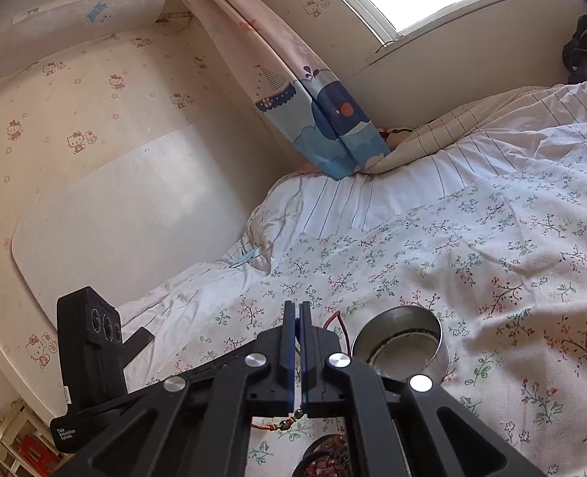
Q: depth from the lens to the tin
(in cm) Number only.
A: 27
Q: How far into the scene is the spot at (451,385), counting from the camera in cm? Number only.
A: 18
